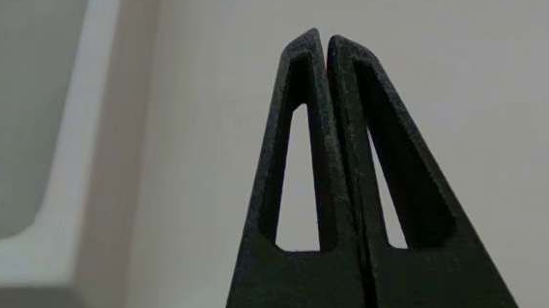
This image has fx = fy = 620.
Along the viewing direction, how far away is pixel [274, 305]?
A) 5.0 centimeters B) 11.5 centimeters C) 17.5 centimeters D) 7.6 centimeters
D
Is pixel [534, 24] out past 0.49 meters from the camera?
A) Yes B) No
B
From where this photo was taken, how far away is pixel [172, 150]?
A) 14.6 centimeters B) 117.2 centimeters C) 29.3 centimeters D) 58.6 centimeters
C
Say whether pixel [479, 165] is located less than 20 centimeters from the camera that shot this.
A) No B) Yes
A
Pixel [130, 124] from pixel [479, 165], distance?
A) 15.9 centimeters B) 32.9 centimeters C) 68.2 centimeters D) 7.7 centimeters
A
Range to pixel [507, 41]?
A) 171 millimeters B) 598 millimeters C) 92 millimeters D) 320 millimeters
D
